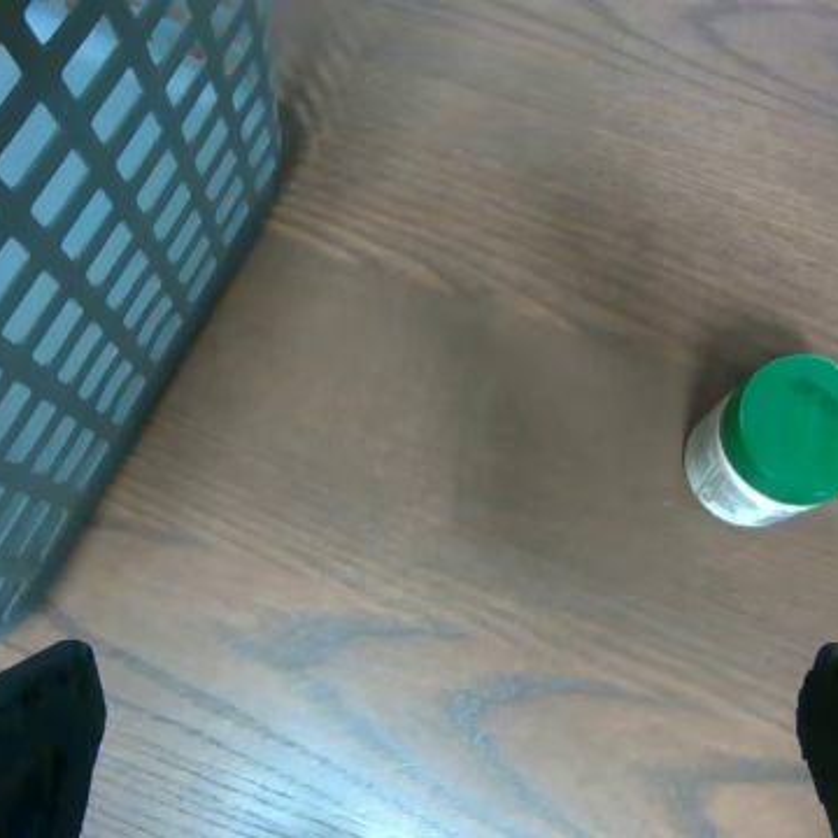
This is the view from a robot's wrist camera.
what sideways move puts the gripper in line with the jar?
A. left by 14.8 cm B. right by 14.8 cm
B.

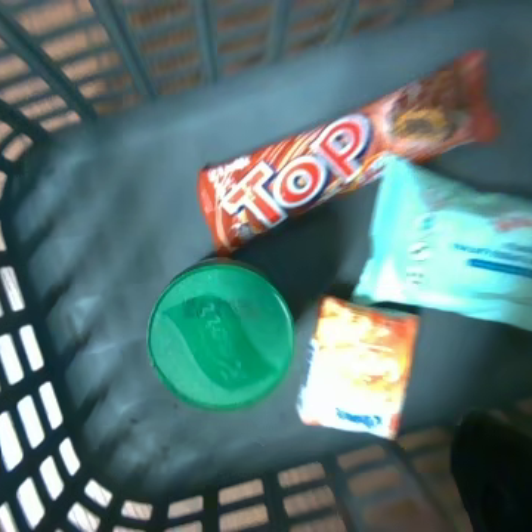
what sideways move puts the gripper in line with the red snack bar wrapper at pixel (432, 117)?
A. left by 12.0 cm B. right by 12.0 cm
B.

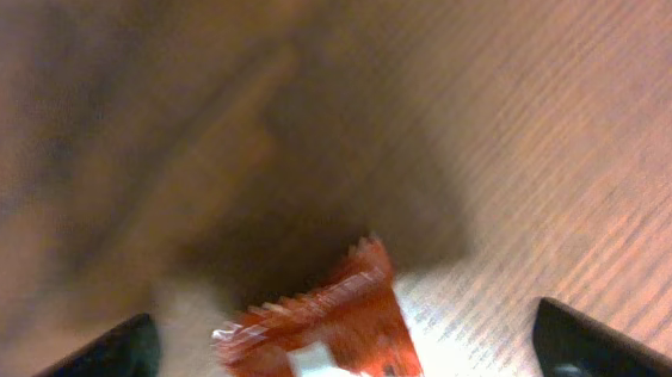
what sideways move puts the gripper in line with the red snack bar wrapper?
left by 0.4 cm

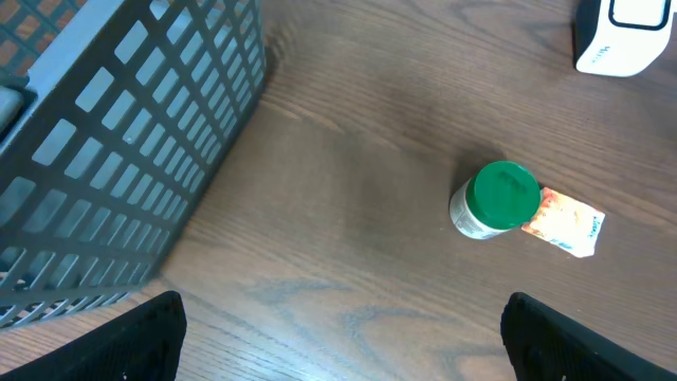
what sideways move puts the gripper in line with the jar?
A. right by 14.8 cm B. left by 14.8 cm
A.

